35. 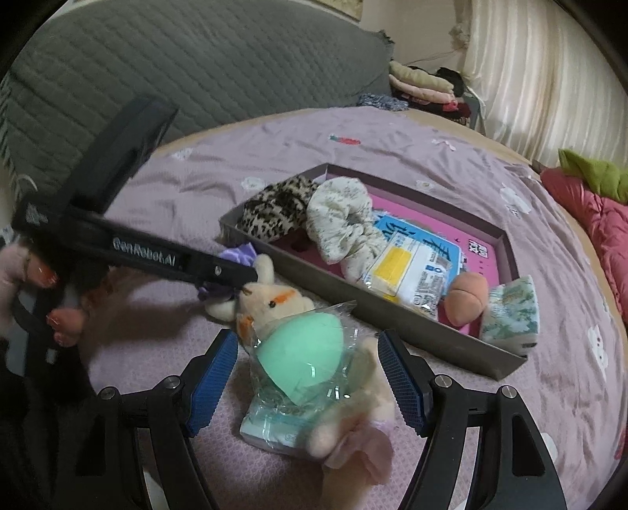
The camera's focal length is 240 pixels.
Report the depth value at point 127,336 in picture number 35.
16.0 centimetres from the camera.

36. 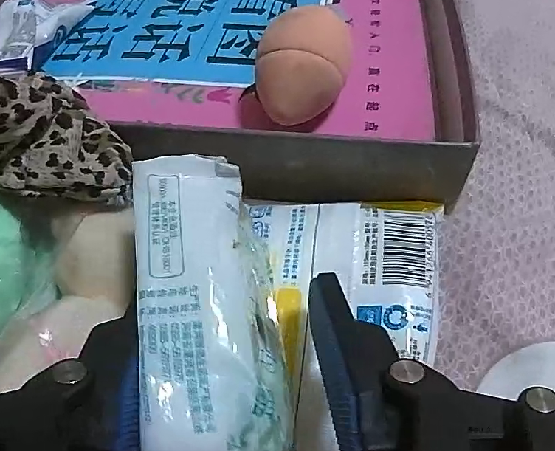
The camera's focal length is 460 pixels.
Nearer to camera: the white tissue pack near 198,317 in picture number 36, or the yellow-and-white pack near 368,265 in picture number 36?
The white tissue pack, I think.

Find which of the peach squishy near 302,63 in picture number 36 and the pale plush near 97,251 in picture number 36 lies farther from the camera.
The peach squishy is the farther one.

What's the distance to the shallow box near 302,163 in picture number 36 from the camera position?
It's 15.3 centimetres away.

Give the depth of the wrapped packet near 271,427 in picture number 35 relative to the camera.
Depth: 10.5 centimetres.

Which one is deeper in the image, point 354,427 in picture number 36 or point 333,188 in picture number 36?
It would be point 333,188 in picture number 36.

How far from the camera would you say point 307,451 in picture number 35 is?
About 9.5 centimetres from the camera.

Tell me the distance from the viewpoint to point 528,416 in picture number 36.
Somewhere near 6.7 centimetres.

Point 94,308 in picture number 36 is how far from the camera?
Maybe 10.9 centimetres.

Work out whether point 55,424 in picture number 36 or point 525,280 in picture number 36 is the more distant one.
It would be point 525,280 in picture number 36.

